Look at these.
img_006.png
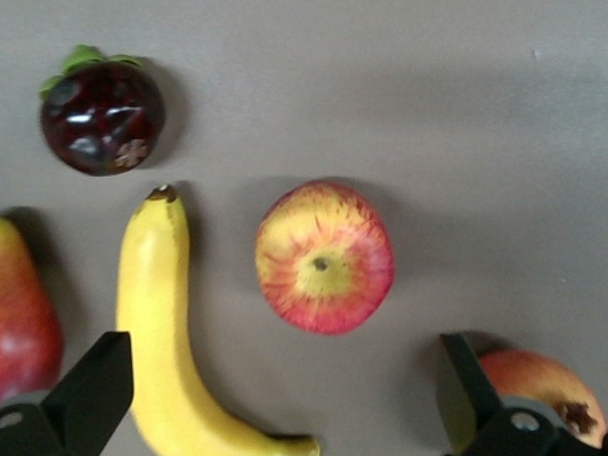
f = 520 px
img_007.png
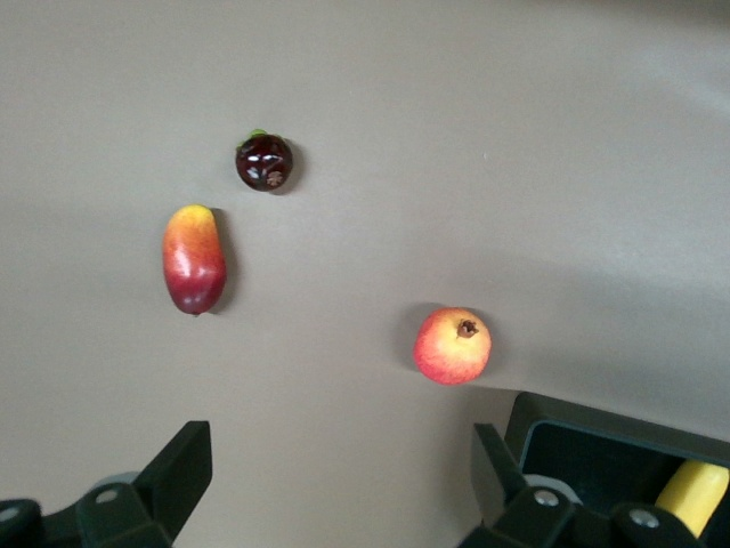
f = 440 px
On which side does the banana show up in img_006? left
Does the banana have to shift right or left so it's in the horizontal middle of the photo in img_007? left
